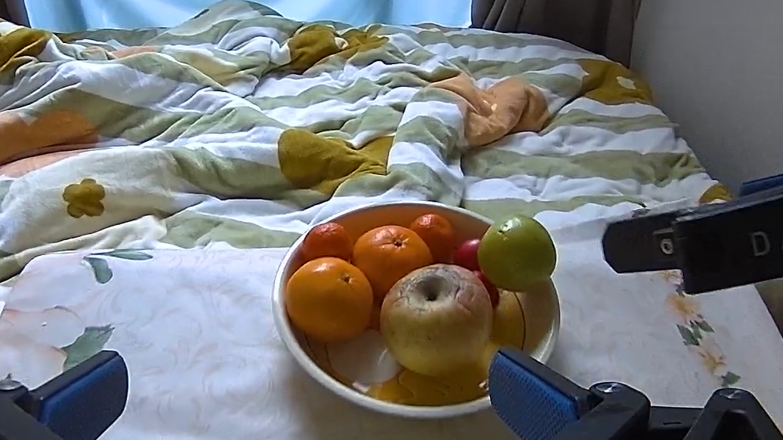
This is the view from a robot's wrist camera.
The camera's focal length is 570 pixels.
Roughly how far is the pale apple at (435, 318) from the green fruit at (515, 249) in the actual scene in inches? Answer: About 3.3 inches.
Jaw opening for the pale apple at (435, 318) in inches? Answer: About 2.7 inches.
